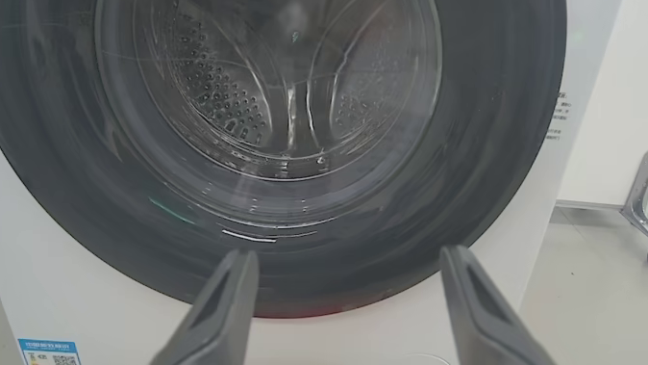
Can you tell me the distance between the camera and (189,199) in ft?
1.461

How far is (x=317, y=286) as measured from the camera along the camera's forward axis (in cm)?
44.3

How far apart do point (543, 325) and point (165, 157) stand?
0.693 m

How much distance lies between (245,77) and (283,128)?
0.058 meters

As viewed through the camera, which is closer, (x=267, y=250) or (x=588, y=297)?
(x=267, y=250)

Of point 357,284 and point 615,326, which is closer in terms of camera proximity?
point 357,284

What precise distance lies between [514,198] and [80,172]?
399 mm

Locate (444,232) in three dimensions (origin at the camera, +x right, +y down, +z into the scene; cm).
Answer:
(10.8, 4.5, 41.8)

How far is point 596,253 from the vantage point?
1.020 m

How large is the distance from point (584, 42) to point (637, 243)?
0.881 metres

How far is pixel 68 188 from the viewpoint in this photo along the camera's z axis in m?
0.425

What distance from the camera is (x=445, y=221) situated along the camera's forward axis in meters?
0.416

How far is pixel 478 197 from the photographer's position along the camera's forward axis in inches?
15.89

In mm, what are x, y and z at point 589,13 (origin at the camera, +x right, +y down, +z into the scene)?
(224, -143, 396)

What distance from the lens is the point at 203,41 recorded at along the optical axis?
1.436ft

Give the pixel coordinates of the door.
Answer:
(263, 43)

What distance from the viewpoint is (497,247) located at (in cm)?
46.9
